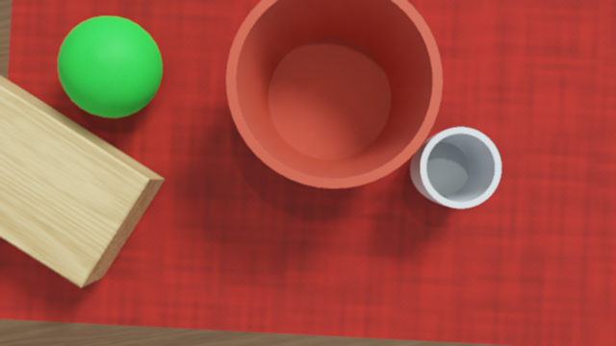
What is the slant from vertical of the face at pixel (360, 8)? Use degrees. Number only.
8
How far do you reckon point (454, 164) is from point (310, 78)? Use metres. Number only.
0.076
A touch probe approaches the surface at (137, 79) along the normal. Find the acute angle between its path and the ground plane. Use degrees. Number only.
40
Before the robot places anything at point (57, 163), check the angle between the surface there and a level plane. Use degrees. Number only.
0
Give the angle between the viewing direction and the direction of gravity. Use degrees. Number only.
1
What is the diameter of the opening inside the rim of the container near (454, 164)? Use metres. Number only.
0.028
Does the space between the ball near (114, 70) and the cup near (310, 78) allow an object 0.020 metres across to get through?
yes
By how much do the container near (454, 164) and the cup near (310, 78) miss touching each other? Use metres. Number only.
0.006
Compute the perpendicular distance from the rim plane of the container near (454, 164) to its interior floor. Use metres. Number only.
0.037
